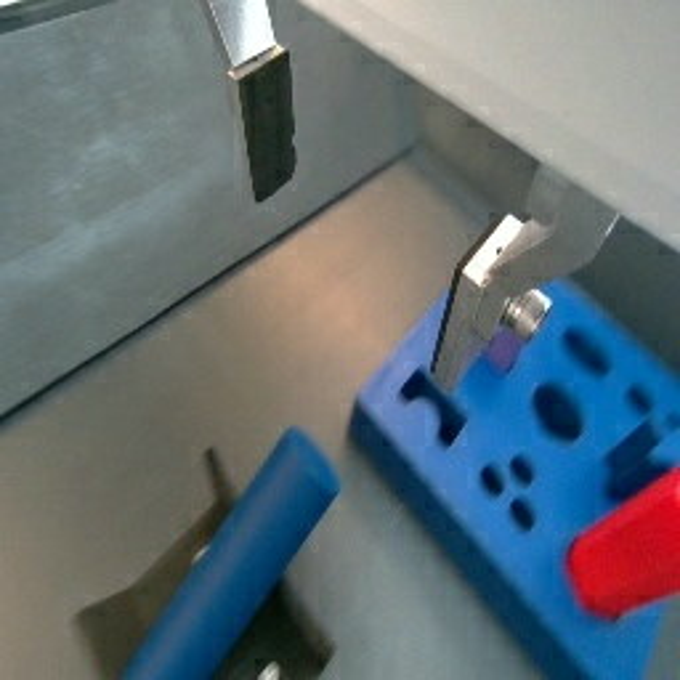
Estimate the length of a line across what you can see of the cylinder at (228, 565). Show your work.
Actual size ≈ 3.7 cm
Edge pixels: (207, 551), (266, 591)
Size in the image = √((266 - 207)² + (591 - 551)²) = 71 px
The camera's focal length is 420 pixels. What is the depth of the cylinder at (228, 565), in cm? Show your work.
Distance from the camera = focal length · actual size / size in the image = 420 · 3.7 / 71 = 21.9 cm
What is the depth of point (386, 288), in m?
0.447
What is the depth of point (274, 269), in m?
0.441
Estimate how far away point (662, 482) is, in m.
0.226
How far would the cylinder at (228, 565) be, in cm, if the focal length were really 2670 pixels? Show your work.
Distance from the camera = focal length · actual size / size in the image = 2670 · 3.7 / 71 = 139.1 cm
